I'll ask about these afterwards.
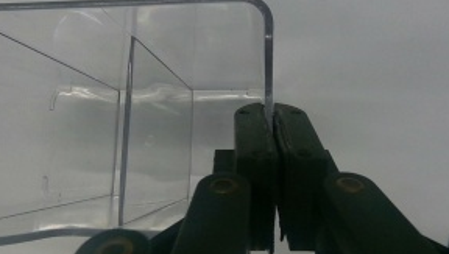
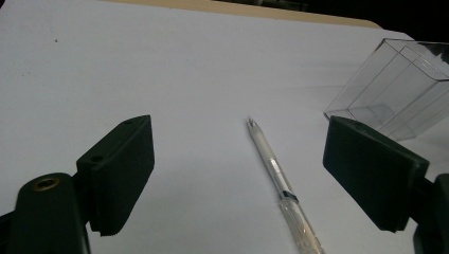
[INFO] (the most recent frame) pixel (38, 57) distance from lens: 234 millimeters.
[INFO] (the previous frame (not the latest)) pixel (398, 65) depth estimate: 172 millimeters.
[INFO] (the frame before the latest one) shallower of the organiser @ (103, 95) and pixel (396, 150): Pixel (396, 150).
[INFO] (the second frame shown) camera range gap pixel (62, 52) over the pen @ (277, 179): 47 millimeters.
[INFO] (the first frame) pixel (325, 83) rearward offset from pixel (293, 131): 92 millimeters.
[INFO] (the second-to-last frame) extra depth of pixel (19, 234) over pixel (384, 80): 50 millimeters.
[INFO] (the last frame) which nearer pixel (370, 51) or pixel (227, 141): Pixel (227, 141).
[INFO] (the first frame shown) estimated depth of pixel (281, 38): 186 millimeters.
